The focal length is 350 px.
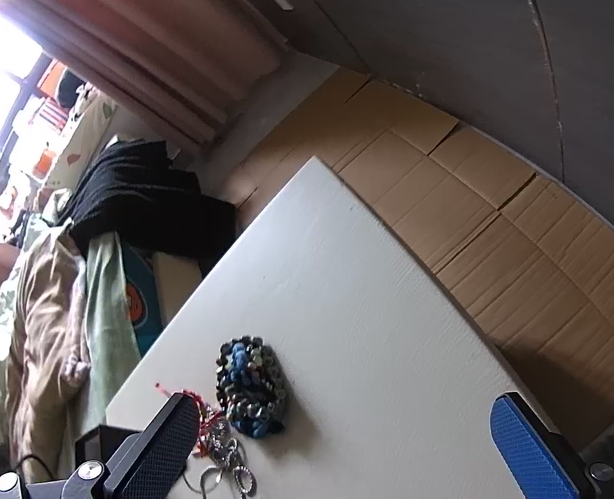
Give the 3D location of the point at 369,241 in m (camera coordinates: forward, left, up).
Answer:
(0.227, -0.041, 0.005)

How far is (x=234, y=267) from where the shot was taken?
316 millimetres

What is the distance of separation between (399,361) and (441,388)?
3.0 cm

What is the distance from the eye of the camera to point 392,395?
0.174 meters

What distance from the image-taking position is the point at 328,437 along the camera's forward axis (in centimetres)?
18.8

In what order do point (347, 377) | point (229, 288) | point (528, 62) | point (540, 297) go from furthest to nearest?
point (540, 297) > point (528, 62) > point (229, 288) > point (347, 377)

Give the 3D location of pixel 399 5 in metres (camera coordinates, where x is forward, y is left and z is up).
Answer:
(0.552, -0.163, 0.493)

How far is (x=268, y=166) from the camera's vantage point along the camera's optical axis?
1218 millimetres

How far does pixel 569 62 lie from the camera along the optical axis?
30.9 cm

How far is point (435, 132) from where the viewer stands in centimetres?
81.0

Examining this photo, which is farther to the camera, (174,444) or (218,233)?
(218,233)

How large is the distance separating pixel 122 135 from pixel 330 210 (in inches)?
59.79

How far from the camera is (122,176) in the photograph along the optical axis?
997 mm

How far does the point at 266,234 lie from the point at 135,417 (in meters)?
0.266

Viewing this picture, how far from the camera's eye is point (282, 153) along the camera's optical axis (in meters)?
1.203

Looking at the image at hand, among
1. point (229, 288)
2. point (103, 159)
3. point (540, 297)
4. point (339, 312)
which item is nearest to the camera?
point (339, 312)

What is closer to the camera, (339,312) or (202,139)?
(339,312)

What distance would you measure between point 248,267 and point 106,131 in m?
1.554

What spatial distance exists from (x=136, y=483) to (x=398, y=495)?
0.142 meters

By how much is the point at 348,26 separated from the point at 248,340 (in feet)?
3.072

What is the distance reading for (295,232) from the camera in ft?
0.919

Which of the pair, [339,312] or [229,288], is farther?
[229,288]

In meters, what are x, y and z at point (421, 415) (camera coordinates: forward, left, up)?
(0.159, -0.058, -0.085)
